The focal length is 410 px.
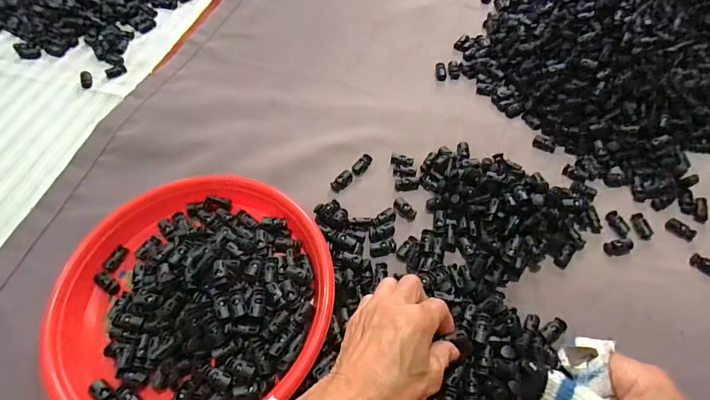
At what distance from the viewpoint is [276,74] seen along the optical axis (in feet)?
1.853

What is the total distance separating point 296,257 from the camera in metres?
0.417

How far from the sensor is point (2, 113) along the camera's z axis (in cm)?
54.1

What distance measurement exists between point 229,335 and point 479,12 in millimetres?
587

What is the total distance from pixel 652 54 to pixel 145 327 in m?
0.630

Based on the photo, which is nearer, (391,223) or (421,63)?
(391,223)

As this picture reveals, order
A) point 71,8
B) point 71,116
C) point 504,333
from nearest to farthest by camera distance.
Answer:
point 504,333 → point 71,116 → point 71,8

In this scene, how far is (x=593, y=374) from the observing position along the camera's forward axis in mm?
245

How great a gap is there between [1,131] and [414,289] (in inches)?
22.11

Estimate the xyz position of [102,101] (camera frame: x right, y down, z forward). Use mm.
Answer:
(-342, -134, 552)

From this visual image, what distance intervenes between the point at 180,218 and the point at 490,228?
33.1cm

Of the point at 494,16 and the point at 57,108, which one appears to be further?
the point at 494,16

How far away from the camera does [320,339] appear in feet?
1.183

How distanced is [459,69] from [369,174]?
22.0 cm

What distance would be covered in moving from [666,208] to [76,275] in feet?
2.038

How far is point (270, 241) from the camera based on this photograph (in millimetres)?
421

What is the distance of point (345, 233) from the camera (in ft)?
1.405

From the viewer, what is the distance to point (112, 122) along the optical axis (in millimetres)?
511

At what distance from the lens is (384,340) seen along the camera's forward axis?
0.279 meters

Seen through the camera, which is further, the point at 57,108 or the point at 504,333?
the point at 57,108

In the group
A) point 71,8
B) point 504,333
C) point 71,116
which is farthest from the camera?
point 71,8

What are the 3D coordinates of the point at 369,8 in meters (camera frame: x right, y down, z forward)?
(0.024, -0.306, 0.642)

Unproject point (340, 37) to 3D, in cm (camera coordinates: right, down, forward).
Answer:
(-2.1, -24.2, 60.2)
